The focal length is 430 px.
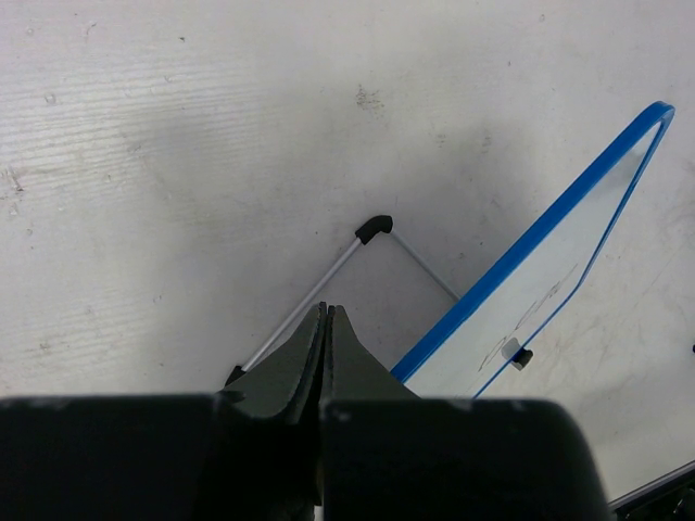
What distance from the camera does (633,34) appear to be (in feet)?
1.041

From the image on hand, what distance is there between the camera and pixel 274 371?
8.7cm

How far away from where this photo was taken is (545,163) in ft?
1.045

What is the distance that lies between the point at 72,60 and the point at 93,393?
0.178 m

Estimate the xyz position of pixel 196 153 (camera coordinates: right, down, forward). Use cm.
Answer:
(-8.2, -6.1, 23.3)

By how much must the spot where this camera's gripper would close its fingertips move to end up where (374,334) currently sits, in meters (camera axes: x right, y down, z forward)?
(0.025, 0.032, 0.152)

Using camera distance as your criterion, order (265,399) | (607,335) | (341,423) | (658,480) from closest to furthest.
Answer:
1. (341,423)
2. (265,399)
3. (607,335)
4. (658,480)

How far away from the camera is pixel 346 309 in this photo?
289 millimetres

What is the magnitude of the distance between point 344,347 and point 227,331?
180mm

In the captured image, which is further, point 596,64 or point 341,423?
point 596,64

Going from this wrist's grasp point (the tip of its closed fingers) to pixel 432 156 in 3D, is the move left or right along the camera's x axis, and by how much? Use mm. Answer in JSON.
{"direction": "right", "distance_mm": 63}

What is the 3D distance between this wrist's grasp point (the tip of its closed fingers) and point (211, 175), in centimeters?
13.1

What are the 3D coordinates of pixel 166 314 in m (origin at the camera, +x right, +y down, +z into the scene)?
(-0.104, 0.028, 0.248)

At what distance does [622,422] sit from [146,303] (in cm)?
46.8

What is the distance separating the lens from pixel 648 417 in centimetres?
45.0

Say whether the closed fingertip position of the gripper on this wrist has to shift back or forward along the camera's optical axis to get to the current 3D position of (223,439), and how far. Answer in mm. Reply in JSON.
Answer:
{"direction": "back", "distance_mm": 114}

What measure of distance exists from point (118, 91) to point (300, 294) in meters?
0.150

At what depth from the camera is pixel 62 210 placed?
0.217 m

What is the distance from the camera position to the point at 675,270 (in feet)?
1.332

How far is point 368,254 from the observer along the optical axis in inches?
11.19

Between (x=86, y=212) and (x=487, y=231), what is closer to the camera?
(x=86, y=212)

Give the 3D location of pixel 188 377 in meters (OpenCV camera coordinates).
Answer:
(-0.097, 0.069, 0.262)

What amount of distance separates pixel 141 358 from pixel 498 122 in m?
0.278

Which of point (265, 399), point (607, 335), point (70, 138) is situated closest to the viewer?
point (265, 399)

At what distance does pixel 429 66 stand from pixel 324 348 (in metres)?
0.226

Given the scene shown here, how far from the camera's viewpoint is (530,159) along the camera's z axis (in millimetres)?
313

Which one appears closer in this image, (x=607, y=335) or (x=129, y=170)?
(x=129, y=170)
